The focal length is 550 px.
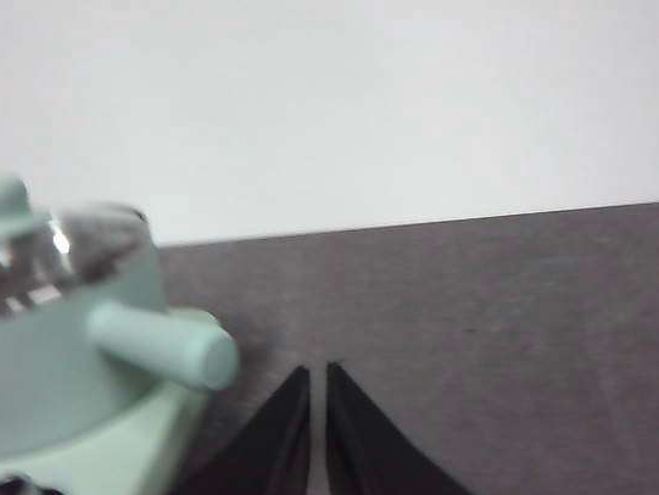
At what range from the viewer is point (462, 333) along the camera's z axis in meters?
0.468

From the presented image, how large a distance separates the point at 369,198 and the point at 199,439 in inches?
17.05

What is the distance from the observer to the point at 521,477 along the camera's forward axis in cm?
31.6

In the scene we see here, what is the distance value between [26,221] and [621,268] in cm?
51.9

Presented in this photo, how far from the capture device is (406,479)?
0.250 feet

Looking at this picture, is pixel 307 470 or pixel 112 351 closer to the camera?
pixel 307 470

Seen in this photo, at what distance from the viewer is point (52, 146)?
2.445ft

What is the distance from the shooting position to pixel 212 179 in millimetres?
744

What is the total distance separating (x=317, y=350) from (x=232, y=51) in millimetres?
408

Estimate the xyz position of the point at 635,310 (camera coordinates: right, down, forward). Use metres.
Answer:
(0.256, 0.053, 0.470)

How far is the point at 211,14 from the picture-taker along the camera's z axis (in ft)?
2.188

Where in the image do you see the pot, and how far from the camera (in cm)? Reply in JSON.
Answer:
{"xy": [32, 345], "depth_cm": 27.9}

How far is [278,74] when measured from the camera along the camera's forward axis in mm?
687

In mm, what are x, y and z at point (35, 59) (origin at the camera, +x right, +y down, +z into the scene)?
(-378, -243, 704)

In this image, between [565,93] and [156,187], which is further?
[156,187]

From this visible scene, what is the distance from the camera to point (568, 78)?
0.662 m

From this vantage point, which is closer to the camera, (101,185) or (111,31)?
(111,31)

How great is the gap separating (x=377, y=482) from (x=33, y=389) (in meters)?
0.269
